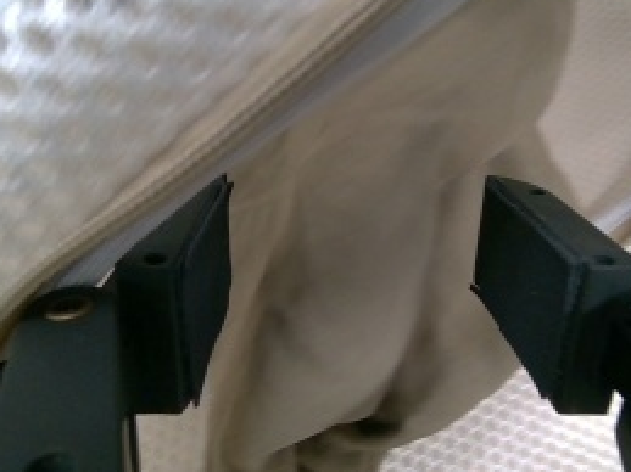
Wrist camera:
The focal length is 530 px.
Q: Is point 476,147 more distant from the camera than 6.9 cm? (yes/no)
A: yes
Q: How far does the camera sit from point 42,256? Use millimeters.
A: about 73 mm
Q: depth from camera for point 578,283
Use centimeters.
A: about 7.2 cm
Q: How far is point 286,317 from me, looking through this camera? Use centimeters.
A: about 14.8 cm
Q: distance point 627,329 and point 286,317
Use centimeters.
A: about 9.3 cm
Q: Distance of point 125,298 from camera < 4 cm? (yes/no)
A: no
